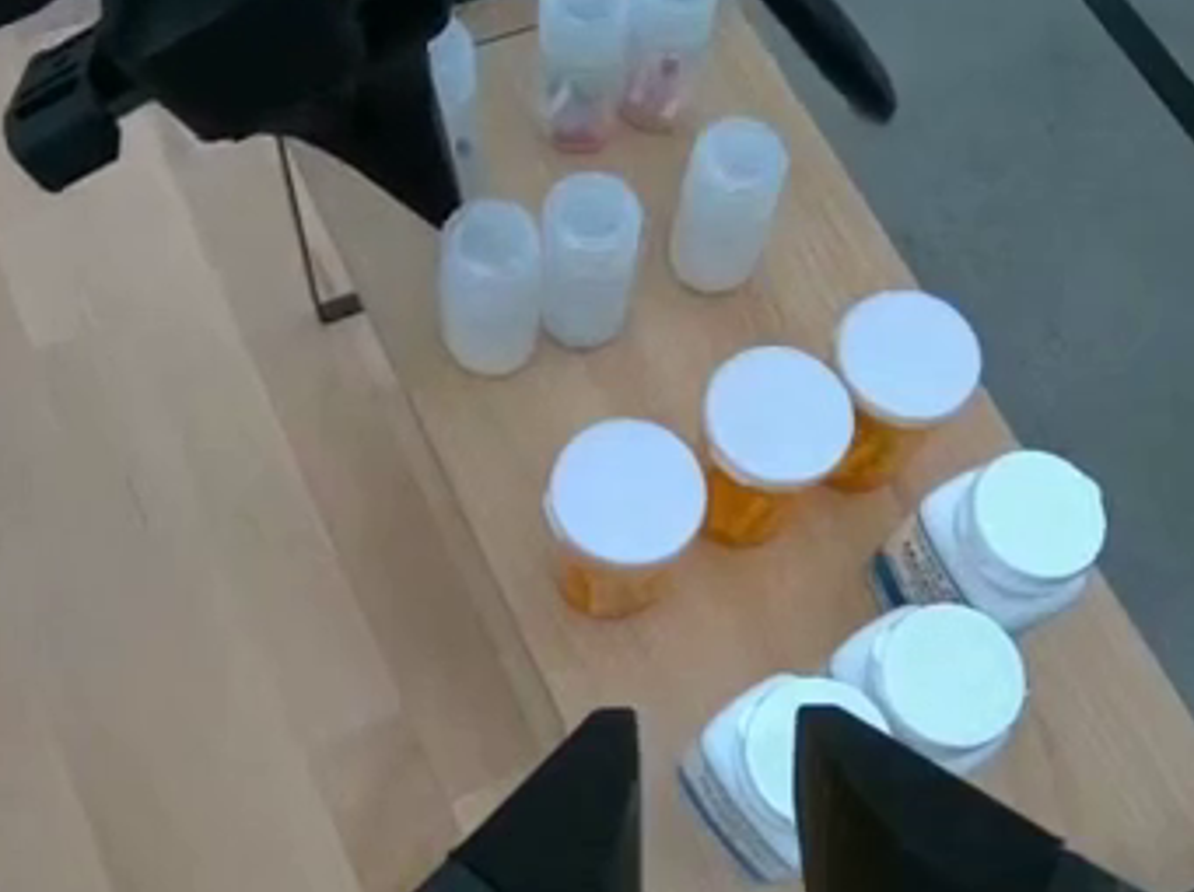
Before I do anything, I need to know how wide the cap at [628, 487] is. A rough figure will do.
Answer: 5 centimetres
